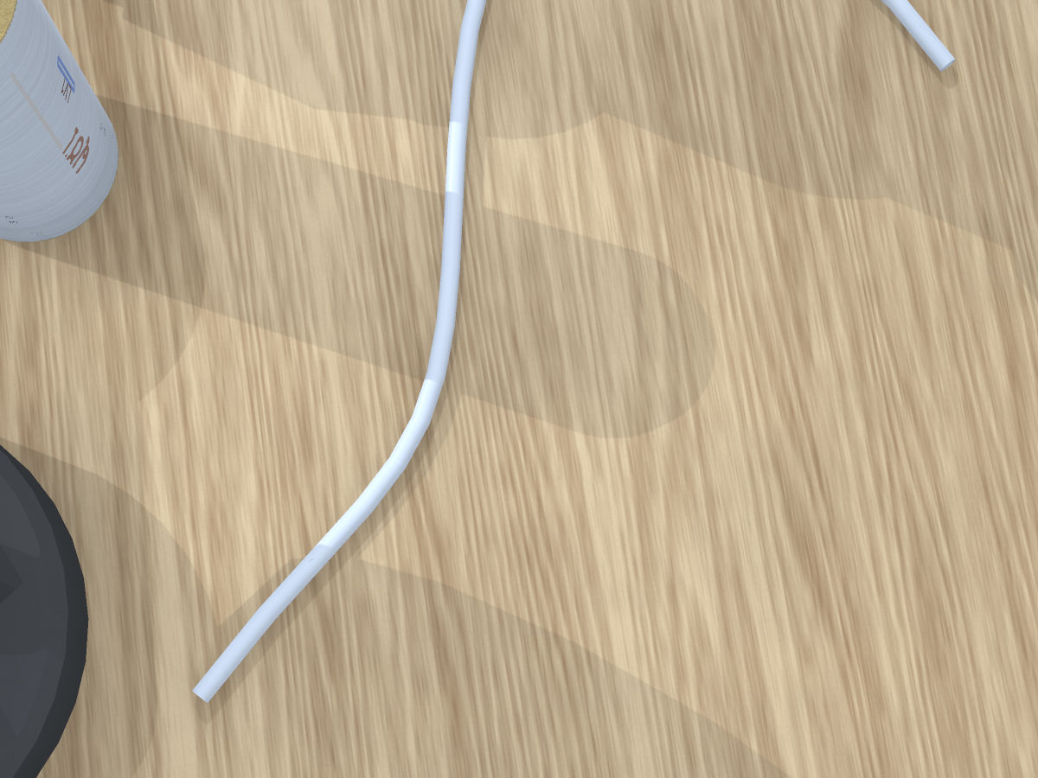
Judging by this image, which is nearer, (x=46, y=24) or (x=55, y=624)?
(x=46, y=24)

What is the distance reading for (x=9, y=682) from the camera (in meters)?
0.51

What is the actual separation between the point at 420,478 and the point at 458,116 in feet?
0.37

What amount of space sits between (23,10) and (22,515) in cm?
14.3

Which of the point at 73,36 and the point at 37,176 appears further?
the point at 73,36

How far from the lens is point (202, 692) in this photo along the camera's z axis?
540 millimetres

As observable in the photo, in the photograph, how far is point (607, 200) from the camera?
577 mm

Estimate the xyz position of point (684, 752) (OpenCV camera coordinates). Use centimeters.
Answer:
(4.8, 10.5, 54.4)

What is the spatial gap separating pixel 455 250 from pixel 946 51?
165mm

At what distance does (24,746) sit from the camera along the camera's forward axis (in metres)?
0.51

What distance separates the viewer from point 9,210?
1.757 ft

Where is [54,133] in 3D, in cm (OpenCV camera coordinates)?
(-12.5, -6.9, 50.7)

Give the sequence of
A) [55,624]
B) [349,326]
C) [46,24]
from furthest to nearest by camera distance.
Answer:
[349,326] → [55,624] → [46,24]

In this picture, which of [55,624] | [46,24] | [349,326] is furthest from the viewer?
[349,326]

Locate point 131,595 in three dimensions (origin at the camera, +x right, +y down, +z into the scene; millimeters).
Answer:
(-114, 61, 551)

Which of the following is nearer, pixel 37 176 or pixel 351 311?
pixel 37 176

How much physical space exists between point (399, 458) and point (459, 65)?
0.409 ft

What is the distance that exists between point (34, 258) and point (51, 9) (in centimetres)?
8.1

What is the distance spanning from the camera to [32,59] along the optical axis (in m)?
0.47

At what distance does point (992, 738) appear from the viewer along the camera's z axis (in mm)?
546

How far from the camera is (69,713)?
537 millimetres

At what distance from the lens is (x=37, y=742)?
51.3 cm

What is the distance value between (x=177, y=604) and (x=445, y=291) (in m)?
0.12
